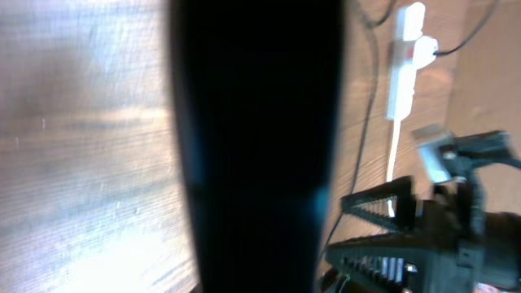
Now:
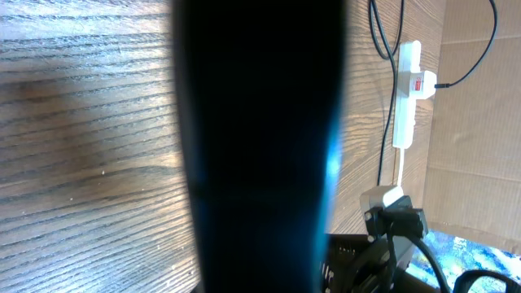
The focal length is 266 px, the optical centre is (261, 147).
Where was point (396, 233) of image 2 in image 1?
moved
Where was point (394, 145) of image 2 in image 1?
[387, 117]
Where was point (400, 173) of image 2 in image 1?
[393, 148]
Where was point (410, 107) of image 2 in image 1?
[406, 77]
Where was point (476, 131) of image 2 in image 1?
[498, 106]
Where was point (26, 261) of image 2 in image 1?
out of view
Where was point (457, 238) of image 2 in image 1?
hidden
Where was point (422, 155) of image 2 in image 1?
hidden
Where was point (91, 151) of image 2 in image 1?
[30, 103]
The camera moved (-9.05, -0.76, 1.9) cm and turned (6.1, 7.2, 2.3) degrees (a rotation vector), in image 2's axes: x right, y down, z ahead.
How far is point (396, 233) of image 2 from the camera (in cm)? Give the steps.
Match in image 1: it moved, so can't triangulate
Estimated depth ≈ 21.5 cm
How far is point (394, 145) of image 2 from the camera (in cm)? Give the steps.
Match in image 1: (387, 117)
Lens distortion: small
Corrected for the turn = (387, 117) rotated by (-6.1, -7.2, -2.3) degrees = (347, 142)
Parallax in x = 347 - 394 = -47 px
Pixels from centre = 347 - 261 = 86 px
Depth = (focal length · move right - pixels from centre · move ahead) / parallax = (266 · (-9.05) - 86 · 1.9) / (-47) = (-2407.3 - 163.4) / (-47) = -2570.7 / (-47) = 54.7 cm
